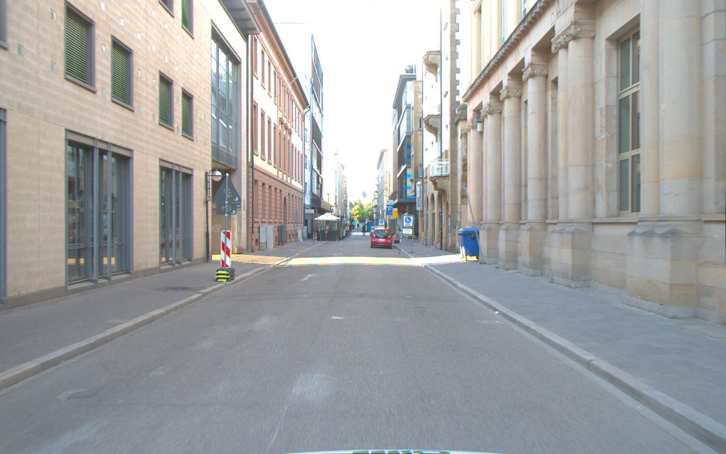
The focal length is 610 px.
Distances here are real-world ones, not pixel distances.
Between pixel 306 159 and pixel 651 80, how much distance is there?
198 feet

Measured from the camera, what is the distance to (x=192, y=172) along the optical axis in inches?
890

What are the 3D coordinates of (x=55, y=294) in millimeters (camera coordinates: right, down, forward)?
(-6351, 1382, 12378)

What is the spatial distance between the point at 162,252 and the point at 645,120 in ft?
46.9

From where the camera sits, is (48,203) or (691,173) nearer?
(691,173)

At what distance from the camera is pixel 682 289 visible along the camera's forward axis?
9607 millimetres

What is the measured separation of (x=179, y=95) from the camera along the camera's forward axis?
21.0 meters

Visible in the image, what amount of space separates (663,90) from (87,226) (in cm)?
1253

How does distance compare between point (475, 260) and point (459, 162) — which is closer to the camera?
point (475, 260)

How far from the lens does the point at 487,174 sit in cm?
2471

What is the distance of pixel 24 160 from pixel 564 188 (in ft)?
38.9

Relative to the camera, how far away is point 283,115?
157 feet

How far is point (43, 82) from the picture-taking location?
12018 millimetres

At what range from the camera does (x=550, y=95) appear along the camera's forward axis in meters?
17.9

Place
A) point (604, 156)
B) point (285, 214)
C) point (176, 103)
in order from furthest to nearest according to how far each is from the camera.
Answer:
point (285, 214) > point (176, 103) > point (604, 156)

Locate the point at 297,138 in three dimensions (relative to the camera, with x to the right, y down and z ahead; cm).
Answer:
(-693, -787, 5940)

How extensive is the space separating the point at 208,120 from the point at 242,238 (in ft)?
27.7

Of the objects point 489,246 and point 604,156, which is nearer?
point 604,156

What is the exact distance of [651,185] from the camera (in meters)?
10.6

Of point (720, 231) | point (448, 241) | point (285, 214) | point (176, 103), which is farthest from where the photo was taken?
point (285, 214)

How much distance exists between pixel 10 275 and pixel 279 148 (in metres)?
35.1

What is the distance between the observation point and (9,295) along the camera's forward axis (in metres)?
10.9

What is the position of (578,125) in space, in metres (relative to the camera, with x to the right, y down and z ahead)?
(4.92, -2.19, 14.33)
